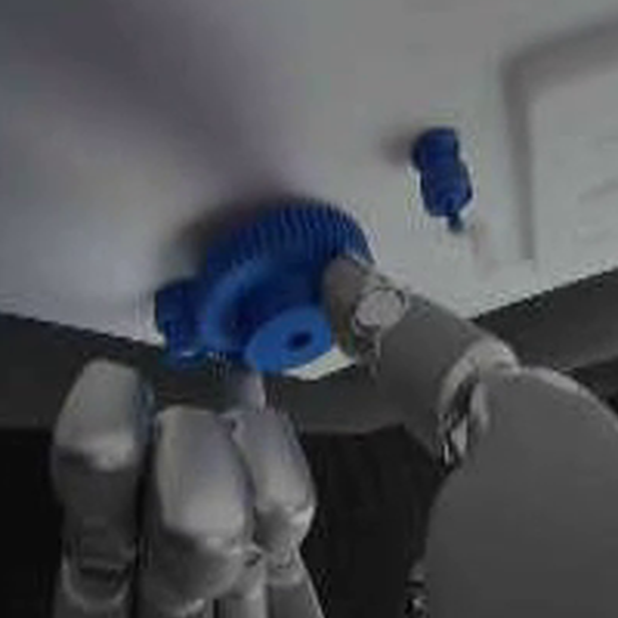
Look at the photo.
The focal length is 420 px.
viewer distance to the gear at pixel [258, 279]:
12.2 cm.
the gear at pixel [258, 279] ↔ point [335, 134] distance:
4.0 cm.
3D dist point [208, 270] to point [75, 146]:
4.8 cm.
